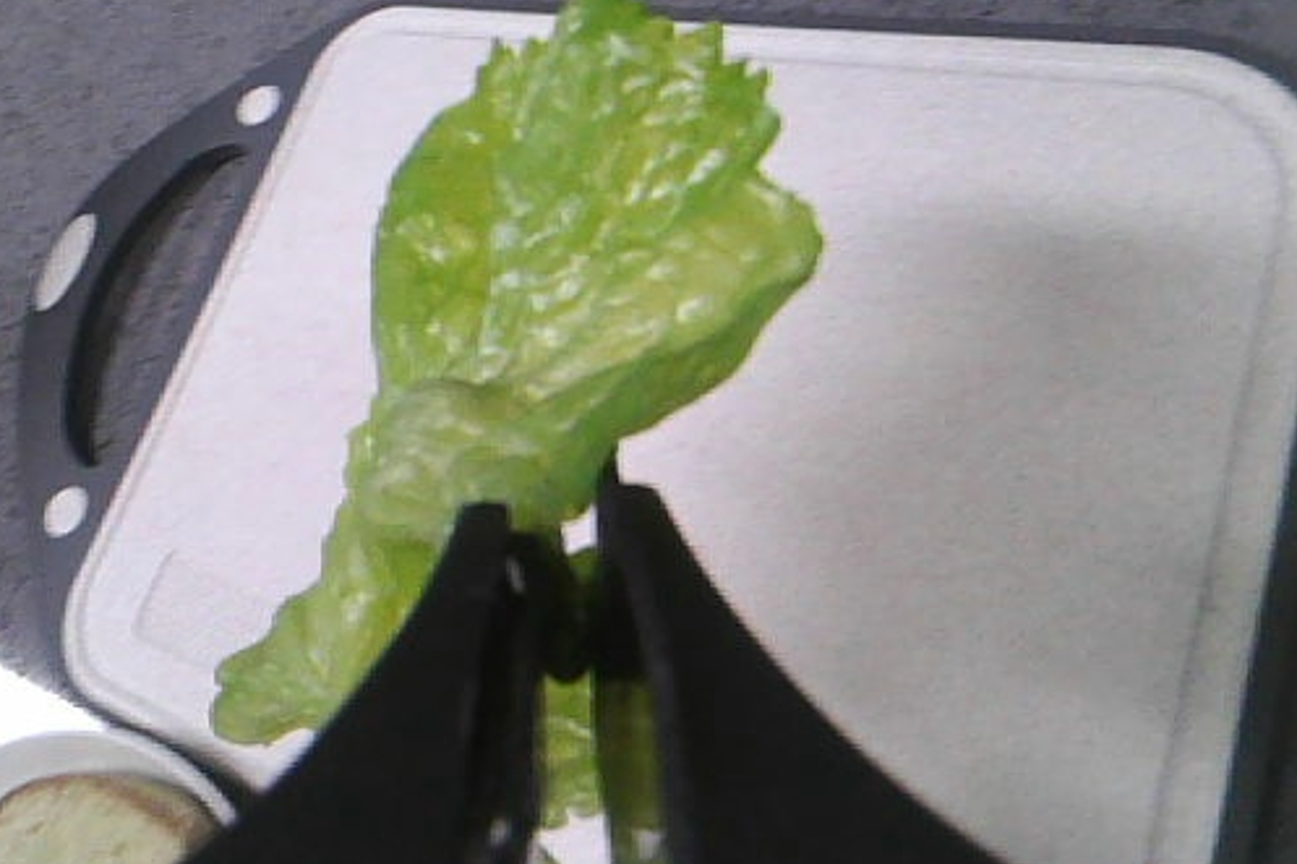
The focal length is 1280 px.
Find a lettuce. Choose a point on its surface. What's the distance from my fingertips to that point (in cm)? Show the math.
Where the fingertips would meet: at (572, 596), depth ~ 11.7 cm
Lettuce: at (591, 249), depth ~ 13.1 cm
Ahead = object depth - fingertip depth = 13.1 - 11.7 = 1.4 cm
Right of the fingertips ~ 0.2 cm
Down from the fingertips ~ -3.1 cm
Straight-line distance = sqrt(ahead**2 + right**2 + down**2) = sqrt(1.4**2 + 0.2**2 + (-3.1)**2) = 3.4 cm
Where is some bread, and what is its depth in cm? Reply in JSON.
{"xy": [74, 836], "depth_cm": 32.5}
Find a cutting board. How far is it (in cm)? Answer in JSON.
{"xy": [998, 484], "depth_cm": 27.1}
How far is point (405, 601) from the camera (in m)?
0.135
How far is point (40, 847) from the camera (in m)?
0.328
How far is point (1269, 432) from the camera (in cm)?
25.2
